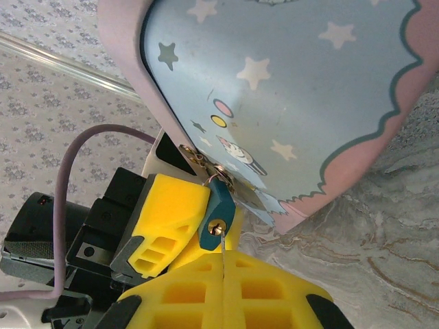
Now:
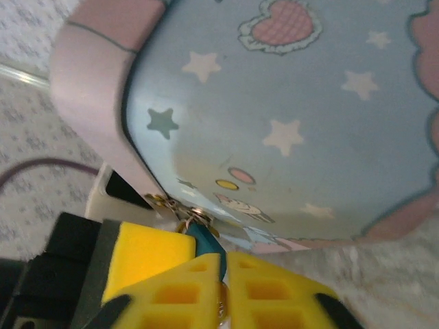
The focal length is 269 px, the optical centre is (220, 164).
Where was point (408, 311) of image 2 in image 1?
[427, 267]
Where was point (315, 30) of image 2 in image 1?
out of view
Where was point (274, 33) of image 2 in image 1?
out of view
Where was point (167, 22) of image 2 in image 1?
out of view
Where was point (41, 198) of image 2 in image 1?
hidden
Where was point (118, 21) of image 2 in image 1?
out of view
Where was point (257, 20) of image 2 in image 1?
out of view
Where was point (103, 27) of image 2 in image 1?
out of view
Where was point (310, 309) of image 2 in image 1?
on the gripper
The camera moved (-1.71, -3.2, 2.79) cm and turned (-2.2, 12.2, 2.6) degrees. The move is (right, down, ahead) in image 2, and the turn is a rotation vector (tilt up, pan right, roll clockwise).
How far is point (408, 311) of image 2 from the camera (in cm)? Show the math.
Match in image 1: (427, 267)
Lens distortion: small
Corrected for the turn = (427, 267) rotated by (2.2, -12.2, -2.6) degrees = (349, 236)
Parallax in y = 236 - 311 = -75 px
Pixels from centre = 236 - 164 = 72 px
Depth = (focal length * move down - pixels from centre * move ahead) / parallax = (269 * (-3.2) - 72 * 2.79) / (-75) = (-860.8 - 200.88) / (-75) = -1061.68 / (-75) = 14.2 cm
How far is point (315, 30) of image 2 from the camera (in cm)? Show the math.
Match in image 1: out of view, so can't triangulate
Depth ~ 5.2 cm
